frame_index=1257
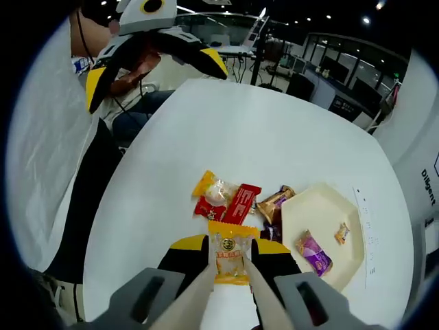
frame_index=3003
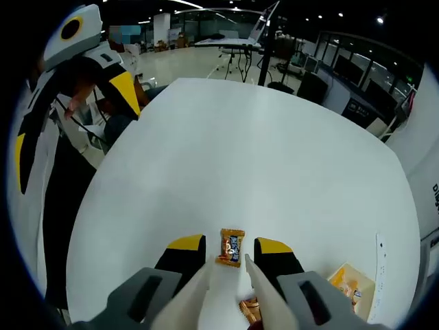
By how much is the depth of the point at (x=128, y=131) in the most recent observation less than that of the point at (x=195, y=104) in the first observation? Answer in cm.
14.8 centimetres.
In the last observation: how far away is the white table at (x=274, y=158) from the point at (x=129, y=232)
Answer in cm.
25.0 centimetres.
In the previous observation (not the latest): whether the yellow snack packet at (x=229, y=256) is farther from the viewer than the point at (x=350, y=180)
No.
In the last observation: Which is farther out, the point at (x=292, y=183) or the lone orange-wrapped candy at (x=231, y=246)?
The point at (x=292, y=183).
